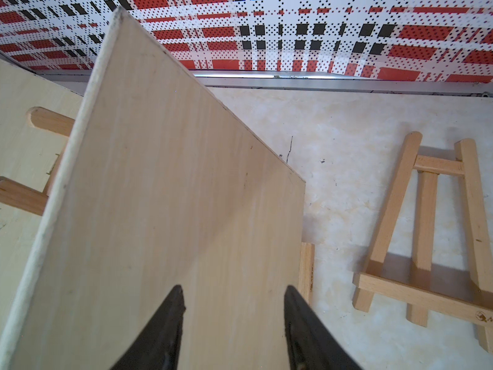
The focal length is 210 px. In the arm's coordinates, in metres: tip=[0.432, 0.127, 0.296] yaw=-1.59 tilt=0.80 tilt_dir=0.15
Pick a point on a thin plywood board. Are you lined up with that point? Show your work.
Thin plywood board: at (175, 203)
Going straight down, the gripper lands at: (250, 278)
Error right in the picture ≈ -0.038 m
Error up in the picture ≈ 0.047 m
Picture right, in the arm's axes = (cos(yaw), sin(yaw)) = (cos(-1.59), sin(-1.59)) = (-0.019, -1.000)
Picture up, in the arm's axes = (-sin(yaw), cos(yaw)) = (1.000, -0.019)
Move = error right × picture right + error up × picture up = -0.038 × (-0.019, -1.000) + 0.047 × (1.000, -0.019) = (0.048, 0.037) m
New position = tip + move = (0.432, 0.127) + (0.048, 0.037) = (0.480, 0.164) m
Length of the move = √(0.048² + 0.037²) = 0.061 m
Lined up (within 0.02 m)? 0.061 ≥ 0.02, so no
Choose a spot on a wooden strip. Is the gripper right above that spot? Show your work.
Wooden strip: at (393, 202)
Going straight down, the gripper lands at: (250, 278)
Error right in the picture ≈ 0.216 m
Error up in the picture ≈ 0.096 m
Picture right, in the arm's axes = (cos(yaw), sin(yaw)) = (cos(-1.59), sin(-1.59)) = (-0.019, -1.000)
Picture up, in the arm's axes = (-sin(yaw), cos(yaw)) = (1.000, -0.019)
Move = error right × picture right + error up × picture up = 0.216 × (-0.019, -1.000) + 0.096 × (1.000, -0.019) = (0.092, -0.218) m
New position = tip + move = (0.432, 0.127) + (0.092, -0.218) = (0.524, -0.091) m
Length of the move = √(0.092² + (-0.218)²) = 0.237 m
Lined up (within 0.02 m)? 0.237 ≥ 0.02, so no
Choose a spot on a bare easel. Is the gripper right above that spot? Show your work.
Bare easel: at (467, 162)
Going straight down, the gripper lands at: (250, 278)
Error right in the picture ≈ 0.322 m
Error up in the picture ≈ 0.147 m
Picture right, in the arm's axes = (cos(yaw), sin(yaw)) = (cos(-1.59), sin(-1.59)) = (-0.019, -1.000)
Picture up, in the arm's axes = (-sin(yaw), cos(yaw)) = (1.000, -0.019)
Move = error right × picture right + error up × picture up = 0.322 × (-0.019, -1.000) + 0.147 × (1.000, -0.019) = (0.141, -0.325) m
New position = tip + move = (0.432, 0.127) + (0.141, -0.325) = (0.573, -0.198) m
Length of the move = √(0.141² + (-0.325)²) = 0.354 m
Lined up (within 0.02 m)? 0.354 ≥ 0.02, so no
